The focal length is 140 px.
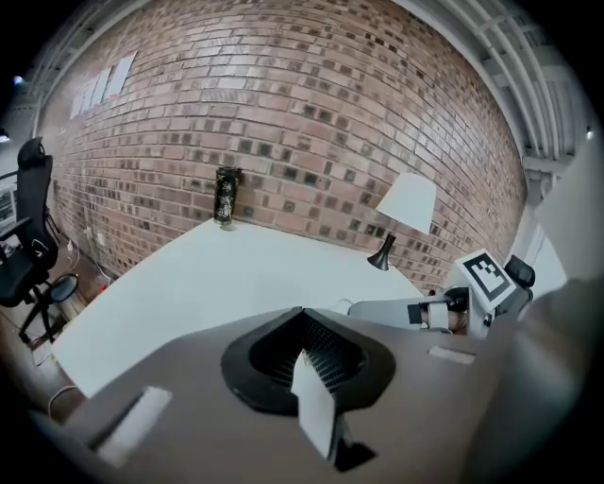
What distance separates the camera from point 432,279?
2.576 feet

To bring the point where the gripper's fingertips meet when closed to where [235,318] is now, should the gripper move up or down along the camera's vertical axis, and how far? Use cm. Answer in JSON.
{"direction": "down", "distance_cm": 6.6}

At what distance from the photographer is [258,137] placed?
17.36 inches

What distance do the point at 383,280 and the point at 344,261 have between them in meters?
0.152

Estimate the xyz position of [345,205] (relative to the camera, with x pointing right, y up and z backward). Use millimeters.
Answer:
(181, 141, -559)

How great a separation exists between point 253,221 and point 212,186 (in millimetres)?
219

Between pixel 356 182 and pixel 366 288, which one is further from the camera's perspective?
pixel 356 182

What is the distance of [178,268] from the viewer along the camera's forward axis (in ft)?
0.759

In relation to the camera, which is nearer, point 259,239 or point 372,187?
point 259,239

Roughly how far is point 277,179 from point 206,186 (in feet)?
0.969

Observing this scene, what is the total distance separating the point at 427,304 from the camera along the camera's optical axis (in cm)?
10.2

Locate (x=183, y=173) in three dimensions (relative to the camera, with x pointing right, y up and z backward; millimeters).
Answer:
(-489, 276, -459)

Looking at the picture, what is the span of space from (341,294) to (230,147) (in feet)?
1.990

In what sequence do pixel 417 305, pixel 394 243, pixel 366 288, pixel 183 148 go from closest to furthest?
pixel 417 305
pixel 366 288
pixel 183 148
pixel 394 243

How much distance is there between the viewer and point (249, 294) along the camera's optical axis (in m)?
0.245

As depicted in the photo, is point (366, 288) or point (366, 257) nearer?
point (366, 288)

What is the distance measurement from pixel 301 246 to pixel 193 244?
336 mm

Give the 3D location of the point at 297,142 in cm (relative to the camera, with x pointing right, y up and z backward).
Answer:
(-1.4, 35.5, -45.7)

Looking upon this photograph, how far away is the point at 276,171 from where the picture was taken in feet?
1.622

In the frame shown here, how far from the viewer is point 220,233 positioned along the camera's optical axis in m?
0.410

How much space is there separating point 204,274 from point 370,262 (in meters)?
0.560

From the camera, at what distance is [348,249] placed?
0.622 m

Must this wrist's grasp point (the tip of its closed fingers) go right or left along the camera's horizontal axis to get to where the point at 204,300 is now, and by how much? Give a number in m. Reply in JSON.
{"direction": "left", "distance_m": 0.168}

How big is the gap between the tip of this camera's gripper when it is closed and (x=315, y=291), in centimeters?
20.8

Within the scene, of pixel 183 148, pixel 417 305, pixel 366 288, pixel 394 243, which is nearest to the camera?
pixel 417 305

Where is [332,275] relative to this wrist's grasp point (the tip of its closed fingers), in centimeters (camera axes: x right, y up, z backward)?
(7.9, -4.6, -27.8)

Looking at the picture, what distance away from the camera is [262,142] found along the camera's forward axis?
0.449m
